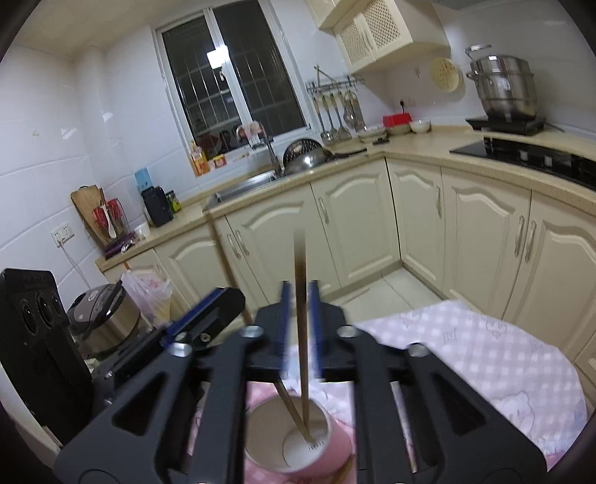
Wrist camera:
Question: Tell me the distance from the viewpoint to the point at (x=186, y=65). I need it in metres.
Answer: 1.221 metres

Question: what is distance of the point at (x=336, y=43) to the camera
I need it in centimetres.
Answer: 130.9 centimetres

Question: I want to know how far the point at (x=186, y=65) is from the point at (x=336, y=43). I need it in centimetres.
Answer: 114.1 centimetres

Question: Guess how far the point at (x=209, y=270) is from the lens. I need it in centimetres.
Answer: 110.1 centimetres

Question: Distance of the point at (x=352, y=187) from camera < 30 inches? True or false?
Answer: false

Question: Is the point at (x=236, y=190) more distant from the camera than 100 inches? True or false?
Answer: false

